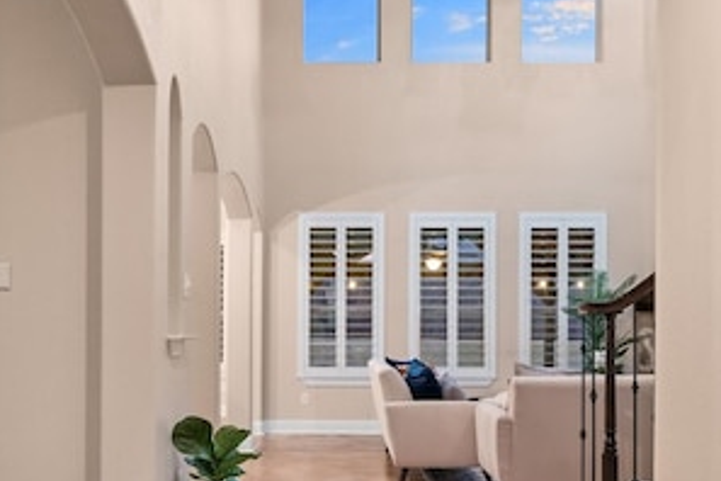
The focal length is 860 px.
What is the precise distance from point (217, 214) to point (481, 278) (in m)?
3.88

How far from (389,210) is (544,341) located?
2.17 meters

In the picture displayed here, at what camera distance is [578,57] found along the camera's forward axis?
9.63 m

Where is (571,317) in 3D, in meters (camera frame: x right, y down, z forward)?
(2.23, 0.82, 9.14)

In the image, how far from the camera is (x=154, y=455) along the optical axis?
11.8 ft

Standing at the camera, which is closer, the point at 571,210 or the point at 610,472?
the point at 610,472

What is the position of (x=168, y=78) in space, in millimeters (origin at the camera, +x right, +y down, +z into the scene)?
(-903, -750, 4040)

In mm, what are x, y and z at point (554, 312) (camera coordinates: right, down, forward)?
(2068, 781, 9226)

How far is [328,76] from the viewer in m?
9.45

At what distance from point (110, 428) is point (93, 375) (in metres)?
0.28

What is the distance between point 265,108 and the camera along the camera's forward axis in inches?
367

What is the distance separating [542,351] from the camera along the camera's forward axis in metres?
9.16

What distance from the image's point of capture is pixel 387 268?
30.2 ft

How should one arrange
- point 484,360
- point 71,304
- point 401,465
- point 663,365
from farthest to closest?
point 484,360 → point 401,465 → point 71,304 → point 663,365

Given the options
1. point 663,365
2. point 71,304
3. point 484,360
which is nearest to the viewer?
point 663,365

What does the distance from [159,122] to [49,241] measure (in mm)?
718

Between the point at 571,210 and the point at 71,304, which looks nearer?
the point at 71,304

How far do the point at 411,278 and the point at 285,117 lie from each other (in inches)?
86.8

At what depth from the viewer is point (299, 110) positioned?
369 inches

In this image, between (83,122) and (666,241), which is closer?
(666,241)

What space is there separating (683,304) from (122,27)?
2.26m

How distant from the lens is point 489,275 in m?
9.26

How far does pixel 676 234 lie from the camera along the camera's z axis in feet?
9.30
